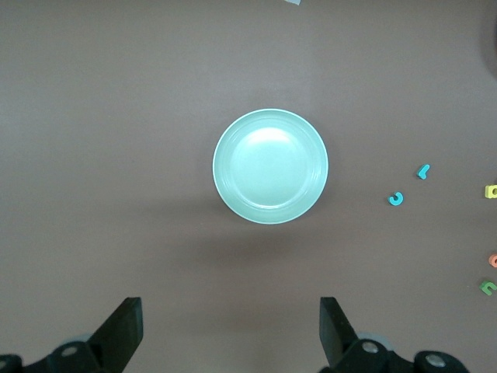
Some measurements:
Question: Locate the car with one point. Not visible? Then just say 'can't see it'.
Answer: can't see it

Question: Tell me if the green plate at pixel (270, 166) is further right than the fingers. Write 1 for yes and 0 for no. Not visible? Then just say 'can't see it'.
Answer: 1

